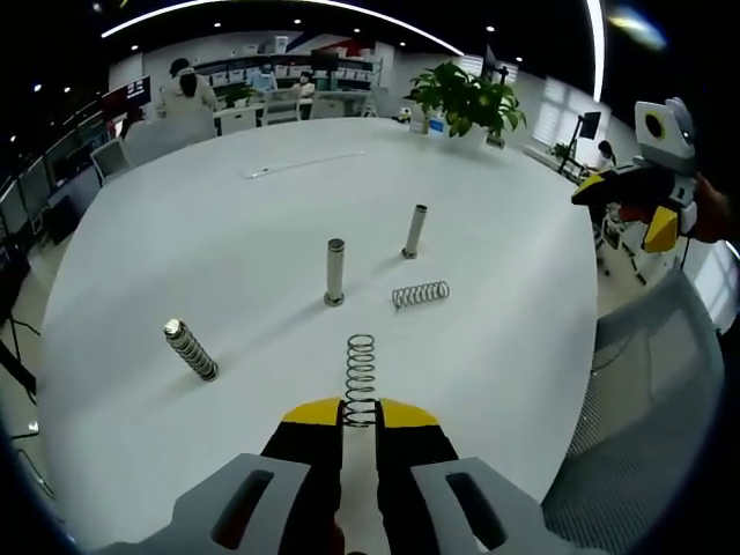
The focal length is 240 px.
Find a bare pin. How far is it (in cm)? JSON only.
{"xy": [414, 231], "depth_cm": 23.5}
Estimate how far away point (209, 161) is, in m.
0.468
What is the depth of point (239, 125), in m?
1.979
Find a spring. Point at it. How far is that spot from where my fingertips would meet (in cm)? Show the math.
Where the fingertips would meet: pixel (371, 402), depth ~ 11.6 cm
Spring: pixel (360, 368), depth ~ 16.6 cm
Ahead = object depth - fingertip depth = 16.6 - 11.6 = 5.0 cm
Right of the fingertips ~ -0.6 cm
Down from the fingertips ~ -0.2 cm
Total distance = sqrt(ahead**2 + right**2 + down**2) = sqrt(5.0**2 + (-0.6)**2 + (-0.2)**2) = 5.0 cm
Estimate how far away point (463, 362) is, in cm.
17.6
